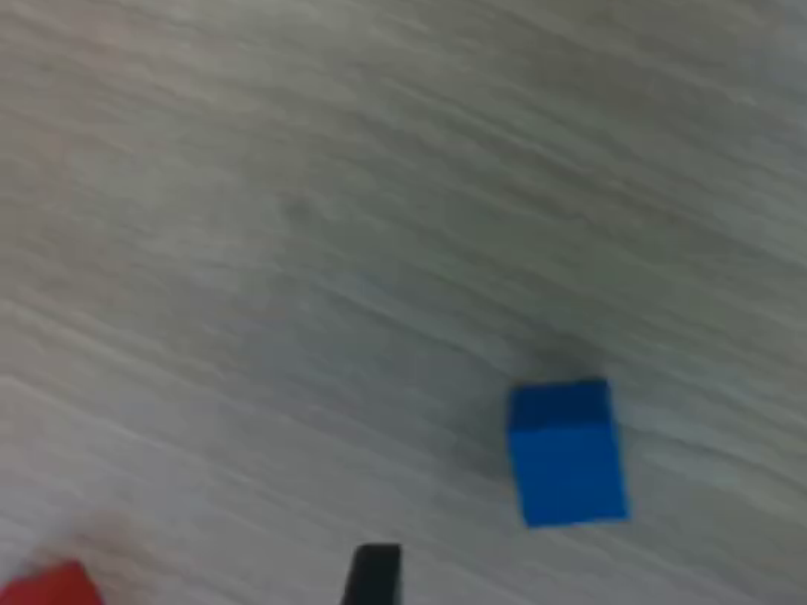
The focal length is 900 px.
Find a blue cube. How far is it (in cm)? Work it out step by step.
Position in the image: (562, 434)
Endpoints: (554, 384), (575, 522)
Apparent size = sqrt((575 - 554)^2 + (522 - 384)^2) = 140 px
Physical size: about 3.4 cm
Distance = focal length * physical size / apparent size = 900 * 3.4 / 140 = 21.9 cm
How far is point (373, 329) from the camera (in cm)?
23.3
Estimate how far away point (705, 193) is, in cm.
21.9
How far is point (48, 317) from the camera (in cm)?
23.8
